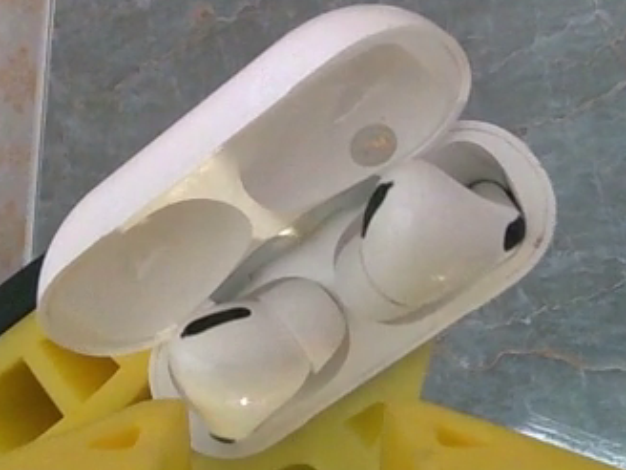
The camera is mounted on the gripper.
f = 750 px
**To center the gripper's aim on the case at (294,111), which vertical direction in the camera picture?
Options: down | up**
up

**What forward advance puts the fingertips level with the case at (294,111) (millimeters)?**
8 millimetres

